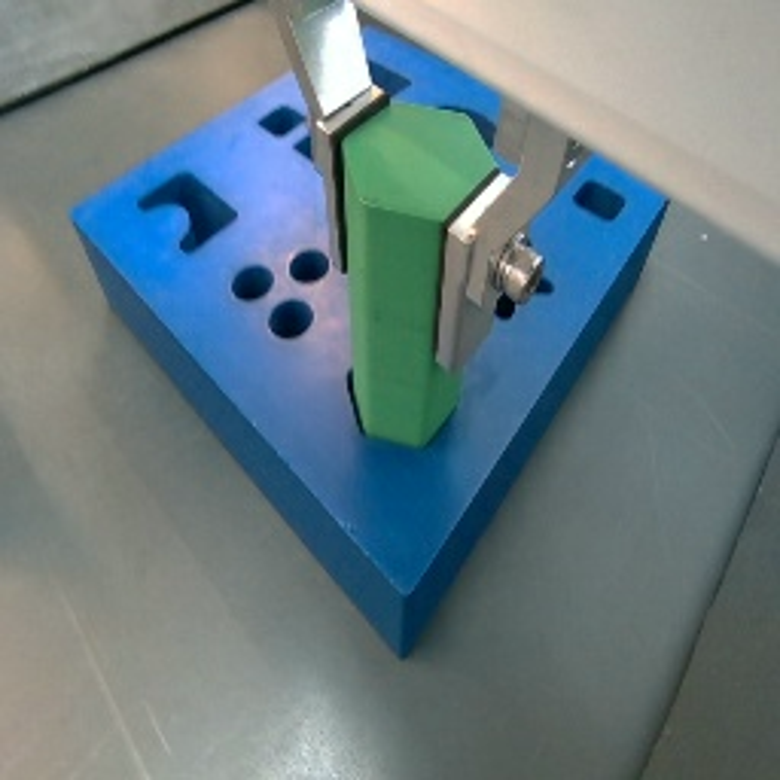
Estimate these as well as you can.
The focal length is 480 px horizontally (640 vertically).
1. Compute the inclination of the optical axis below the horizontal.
51°.
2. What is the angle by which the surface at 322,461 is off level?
12°.
